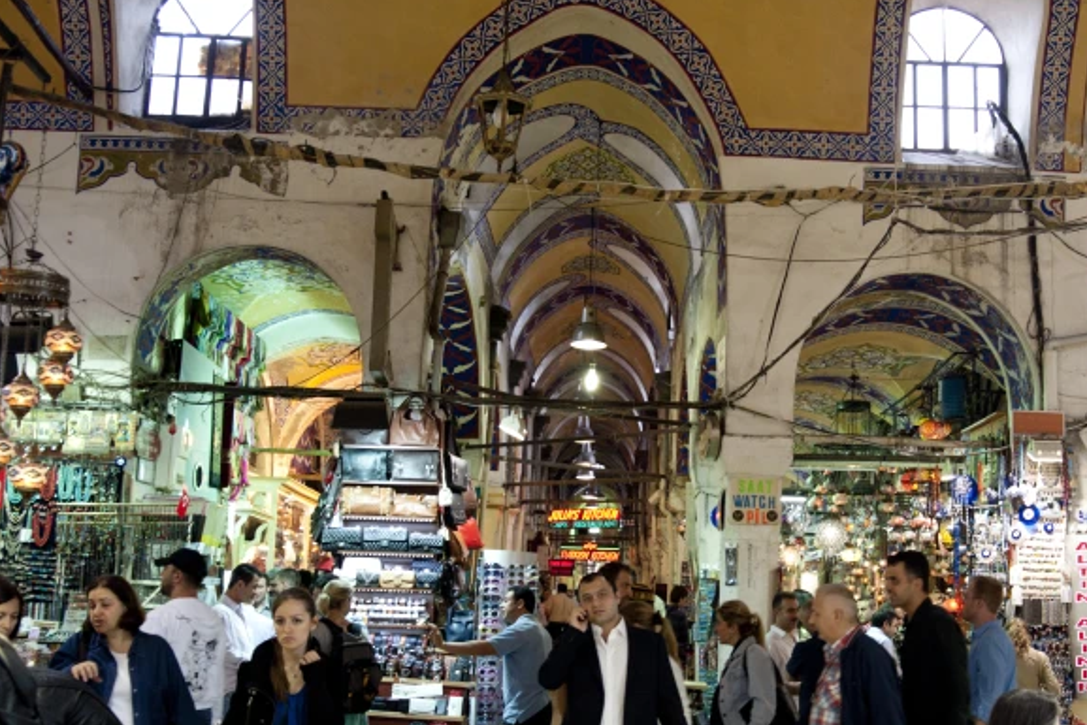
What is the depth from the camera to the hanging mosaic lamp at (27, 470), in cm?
935.2
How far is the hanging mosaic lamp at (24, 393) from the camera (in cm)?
900.8
